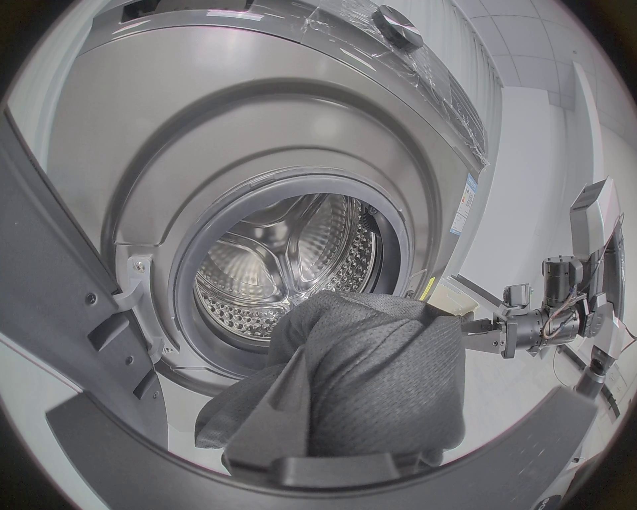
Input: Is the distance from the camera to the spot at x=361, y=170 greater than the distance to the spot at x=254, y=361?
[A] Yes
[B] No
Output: [B] No
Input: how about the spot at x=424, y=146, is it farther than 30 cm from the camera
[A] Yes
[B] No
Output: [B] No
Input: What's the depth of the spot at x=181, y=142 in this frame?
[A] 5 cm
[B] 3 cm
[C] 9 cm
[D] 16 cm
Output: [C] 9 cm
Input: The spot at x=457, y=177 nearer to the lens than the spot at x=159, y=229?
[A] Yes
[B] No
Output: [B] No
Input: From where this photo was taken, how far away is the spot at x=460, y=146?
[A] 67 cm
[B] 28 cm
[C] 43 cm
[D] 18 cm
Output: [D] 18 cm
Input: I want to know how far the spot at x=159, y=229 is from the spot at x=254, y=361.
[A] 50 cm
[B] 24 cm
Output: [B] 24 cm
